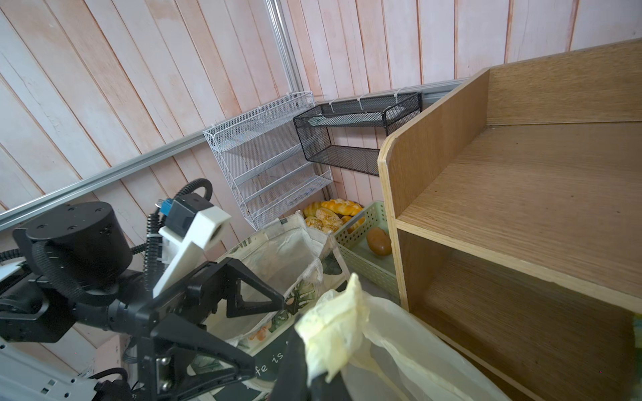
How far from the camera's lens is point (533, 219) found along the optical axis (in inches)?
7.33

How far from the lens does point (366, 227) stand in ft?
2.318

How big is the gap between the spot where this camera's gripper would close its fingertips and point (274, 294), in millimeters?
174

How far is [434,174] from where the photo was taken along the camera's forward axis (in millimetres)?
275

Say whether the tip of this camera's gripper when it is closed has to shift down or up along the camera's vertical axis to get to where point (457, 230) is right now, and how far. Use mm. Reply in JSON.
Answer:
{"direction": "up", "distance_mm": 22}

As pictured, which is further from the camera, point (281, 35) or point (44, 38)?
point (281, 35)

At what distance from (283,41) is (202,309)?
2.533ft

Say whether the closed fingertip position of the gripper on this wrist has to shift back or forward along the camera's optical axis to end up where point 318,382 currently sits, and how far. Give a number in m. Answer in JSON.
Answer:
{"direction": "back", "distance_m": 0.034}

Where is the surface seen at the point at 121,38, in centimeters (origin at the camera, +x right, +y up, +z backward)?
(-44.9, 36.2, -54.6)

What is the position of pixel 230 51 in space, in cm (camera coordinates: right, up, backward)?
(-22.7, 41.2, -67.8)

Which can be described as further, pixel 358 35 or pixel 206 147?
pixel 206 147

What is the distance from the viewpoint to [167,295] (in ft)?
0.655

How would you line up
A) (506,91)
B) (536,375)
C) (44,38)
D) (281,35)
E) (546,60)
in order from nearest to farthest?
(536,375) → (546,60) → (506,91) → (44,38) → (281,35)

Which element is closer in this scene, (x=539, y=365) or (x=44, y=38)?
(x=539, y=365)

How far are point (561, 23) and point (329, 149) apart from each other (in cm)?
51.6

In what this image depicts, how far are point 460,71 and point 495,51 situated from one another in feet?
0.177

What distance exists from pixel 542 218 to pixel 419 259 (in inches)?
5.30

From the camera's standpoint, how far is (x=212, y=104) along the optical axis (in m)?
0.677

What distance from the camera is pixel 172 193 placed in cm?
66.4

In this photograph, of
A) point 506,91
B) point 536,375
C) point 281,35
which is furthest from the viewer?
point 281,35

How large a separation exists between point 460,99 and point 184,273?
369mm

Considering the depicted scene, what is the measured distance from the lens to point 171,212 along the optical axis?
196mm

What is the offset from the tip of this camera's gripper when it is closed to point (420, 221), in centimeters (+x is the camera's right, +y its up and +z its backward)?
(11.8, 2.7, -13.2)

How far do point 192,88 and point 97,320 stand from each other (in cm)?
60.1

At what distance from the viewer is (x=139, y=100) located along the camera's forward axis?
58.5 cm

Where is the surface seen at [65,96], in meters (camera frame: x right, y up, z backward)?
(-0.554, 0.218, -0.515)

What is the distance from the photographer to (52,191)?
1.742 ft
